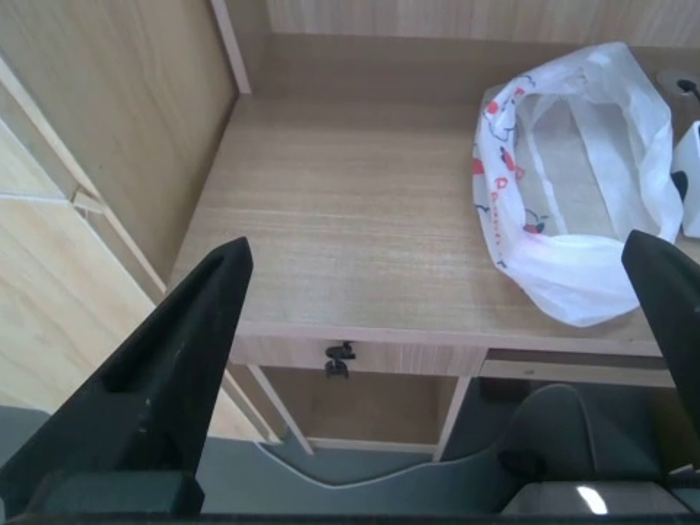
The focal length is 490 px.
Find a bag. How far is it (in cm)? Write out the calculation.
Pixel: (566, 175)
Edges: (472, 201), (671, 176)
Size in the image = √((671 - 472)² + (201 - 176)²) = 201 px
Real size ≈ 20.1 cm
Distance from the camera = focal length × real size / size in the image = 490 × 20.1 / 201 = 49.0 cm
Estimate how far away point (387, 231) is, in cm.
50.1
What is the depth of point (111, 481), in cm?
6.6
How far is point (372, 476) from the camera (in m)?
1.032
